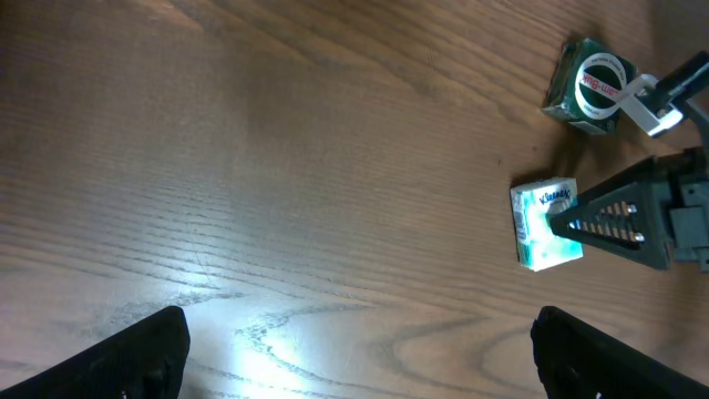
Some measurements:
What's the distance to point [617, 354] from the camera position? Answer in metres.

0.068 m

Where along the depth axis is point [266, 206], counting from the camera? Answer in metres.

0.273 m

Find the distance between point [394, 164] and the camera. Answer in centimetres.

29.6 cm

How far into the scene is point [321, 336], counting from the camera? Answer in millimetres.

299 mm

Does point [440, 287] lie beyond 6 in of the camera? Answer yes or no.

yes

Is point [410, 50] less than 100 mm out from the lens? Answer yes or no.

no

